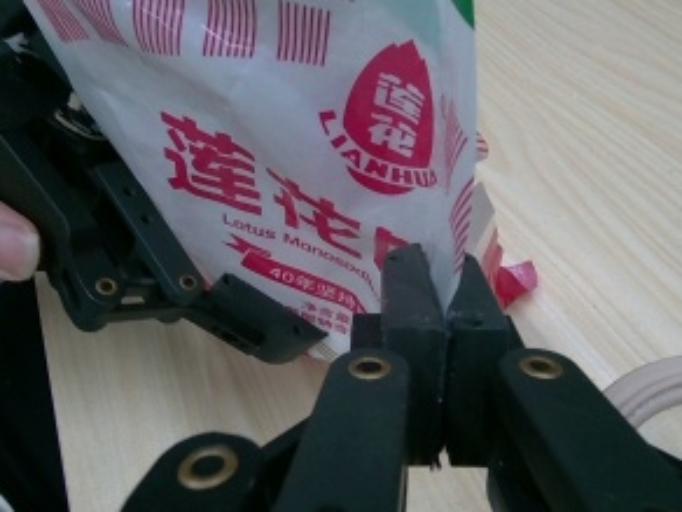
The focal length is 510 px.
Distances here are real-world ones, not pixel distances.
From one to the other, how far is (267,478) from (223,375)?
0.16m

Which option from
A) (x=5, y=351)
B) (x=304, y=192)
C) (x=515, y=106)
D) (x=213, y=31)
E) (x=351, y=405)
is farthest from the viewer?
(x=5, y=351)

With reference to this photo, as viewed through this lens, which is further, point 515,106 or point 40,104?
point 515,106

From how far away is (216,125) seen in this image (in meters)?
0.13

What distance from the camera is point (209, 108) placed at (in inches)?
5.09

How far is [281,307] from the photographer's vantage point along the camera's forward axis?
0.17 metres

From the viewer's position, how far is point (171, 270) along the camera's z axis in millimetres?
154

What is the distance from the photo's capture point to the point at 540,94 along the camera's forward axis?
29.5 centimetres

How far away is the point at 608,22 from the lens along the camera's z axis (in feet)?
1.08

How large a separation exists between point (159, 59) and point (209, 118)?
0.056ft

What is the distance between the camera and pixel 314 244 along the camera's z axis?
13.8 centimetres

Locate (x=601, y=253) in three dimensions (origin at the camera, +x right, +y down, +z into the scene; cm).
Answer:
(12.2, -0.1, 22.8)

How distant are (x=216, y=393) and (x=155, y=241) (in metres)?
0.08

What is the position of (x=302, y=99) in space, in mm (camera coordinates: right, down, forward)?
(-7, -30, 96)

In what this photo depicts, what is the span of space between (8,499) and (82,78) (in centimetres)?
24.0

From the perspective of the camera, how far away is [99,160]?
15.5 centimetres

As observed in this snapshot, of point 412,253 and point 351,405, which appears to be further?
point 412,253

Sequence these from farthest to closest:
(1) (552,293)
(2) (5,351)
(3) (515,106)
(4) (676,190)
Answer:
(2) (5,351)
(3) (515,106)
(4) (676,190)
(1) (552,293)

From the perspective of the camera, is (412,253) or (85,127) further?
(85,127)

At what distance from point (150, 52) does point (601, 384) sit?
0.19 metres

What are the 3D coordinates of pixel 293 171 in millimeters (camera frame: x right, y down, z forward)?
(-12, -22, 131)

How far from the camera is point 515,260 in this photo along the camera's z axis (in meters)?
0.23

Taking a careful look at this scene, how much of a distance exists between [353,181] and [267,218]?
45mm
